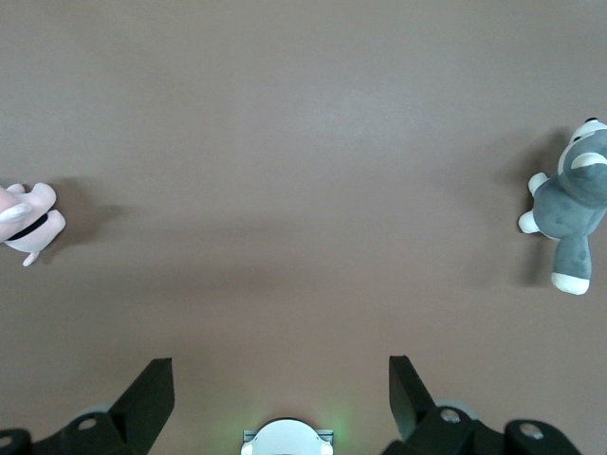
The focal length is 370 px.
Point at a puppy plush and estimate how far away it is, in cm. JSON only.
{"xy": [28, 227], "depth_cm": 59.7}
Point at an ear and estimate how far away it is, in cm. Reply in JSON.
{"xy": [17, 212], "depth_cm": 53.1}
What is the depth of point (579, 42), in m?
0.62
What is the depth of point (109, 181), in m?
0.65
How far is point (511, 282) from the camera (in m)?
0.70
